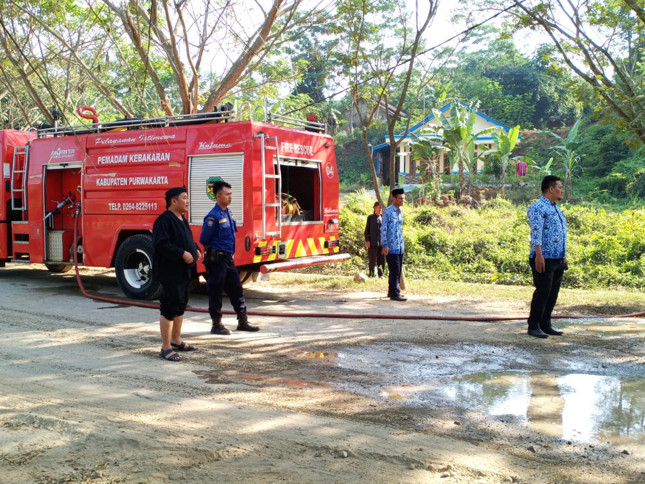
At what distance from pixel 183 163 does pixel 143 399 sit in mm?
5148

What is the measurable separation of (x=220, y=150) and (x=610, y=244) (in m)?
8.86

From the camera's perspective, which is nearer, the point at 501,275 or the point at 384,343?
the point at 384,343

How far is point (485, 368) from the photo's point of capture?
559 cm

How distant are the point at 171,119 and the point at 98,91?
1483 cm

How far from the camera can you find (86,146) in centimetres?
995

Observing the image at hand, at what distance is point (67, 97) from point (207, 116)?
8.18 metres

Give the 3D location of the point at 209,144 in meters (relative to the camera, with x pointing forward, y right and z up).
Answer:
(8.82, -1.70, 1.46)

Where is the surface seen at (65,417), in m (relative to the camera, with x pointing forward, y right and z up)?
(4.18, -1.83, -1.25)

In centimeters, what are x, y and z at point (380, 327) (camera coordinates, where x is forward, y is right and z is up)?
(743, 73, -109)

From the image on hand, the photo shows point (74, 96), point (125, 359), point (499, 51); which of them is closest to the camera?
point (125, 359)

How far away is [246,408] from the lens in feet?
14.3

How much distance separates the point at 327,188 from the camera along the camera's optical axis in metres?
10.3

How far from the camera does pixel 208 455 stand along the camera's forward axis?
353 centimetres

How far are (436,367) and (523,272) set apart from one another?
7.42 m

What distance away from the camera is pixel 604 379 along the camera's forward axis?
5215 millimetres

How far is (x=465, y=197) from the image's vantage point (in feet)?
72.7

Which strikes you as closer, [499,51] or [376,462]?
[376,462]

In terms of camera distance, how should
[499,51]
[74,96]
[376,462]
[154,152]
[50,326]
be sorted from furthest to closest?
[499,51], [74,96], [154,152], [50,326], [376,462]

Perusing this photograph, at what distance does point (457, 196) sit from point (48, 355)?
63.4 ft

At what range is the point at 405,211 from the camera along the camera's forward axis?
58.7ft

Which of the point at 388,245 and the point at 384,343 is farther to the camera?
the point at 388,245

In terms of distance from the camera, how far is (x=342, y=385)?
16.5 ft
